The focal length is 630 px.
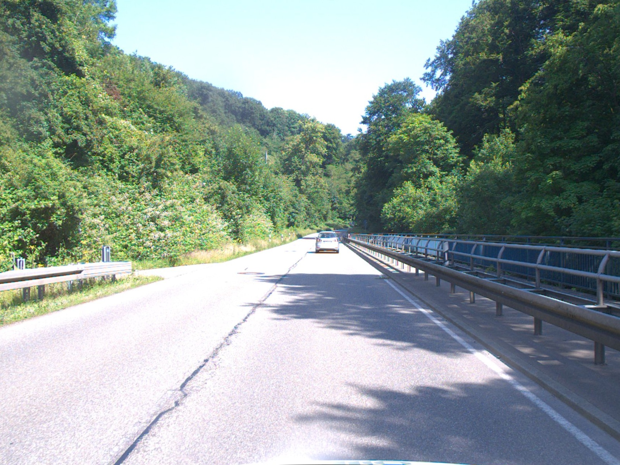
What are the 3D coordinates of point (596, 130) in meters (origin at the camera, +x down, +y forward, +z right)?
(-6.07, 38.56, 17.92)

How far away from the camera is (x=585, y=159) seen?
3487 cm

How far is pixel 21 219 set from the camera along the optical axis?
20517 mm

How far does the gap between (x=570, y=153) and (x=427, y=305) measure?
101 ft

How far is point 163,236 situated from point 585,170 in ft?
79.4

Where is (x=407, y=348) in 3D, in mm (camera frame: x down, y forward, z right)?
(1273, 7190, 1118)

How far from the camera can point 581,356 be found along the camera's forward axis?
6.35 meters

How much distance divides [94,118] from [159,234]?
5.66m

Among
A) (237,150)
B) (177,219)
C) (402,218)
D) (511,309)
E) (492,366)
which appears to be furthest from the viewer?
(402,218)

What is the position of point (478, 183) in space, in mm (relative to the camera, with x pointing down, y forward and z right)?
(-3333, 43986, 11940)

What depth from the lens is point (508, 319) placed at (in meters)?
9.08

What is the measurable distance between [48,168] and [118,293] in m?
9.97

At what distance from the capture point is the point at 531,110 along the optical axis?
116ft

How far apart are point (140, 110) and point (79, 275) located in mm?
26117

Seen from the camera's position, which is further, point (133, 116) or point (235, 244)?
point (133, 116)

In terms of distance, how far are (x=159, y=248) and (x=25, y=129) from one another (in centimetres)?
741

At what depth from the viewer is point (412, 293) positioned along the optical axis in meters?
13.9

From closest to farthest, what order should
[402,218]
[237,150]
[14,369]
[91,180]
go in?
[14,369] < [91,180] < [237,150] < [402,218]

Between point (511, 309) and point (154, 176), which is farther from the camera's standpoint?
point (154, 176)

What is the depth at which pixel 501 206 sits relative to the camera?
151 feet

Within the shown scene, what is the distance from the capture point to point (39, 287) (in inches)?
525

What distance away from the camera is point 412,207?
66236mm

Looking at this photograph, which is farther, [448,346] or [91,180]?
[91,180]
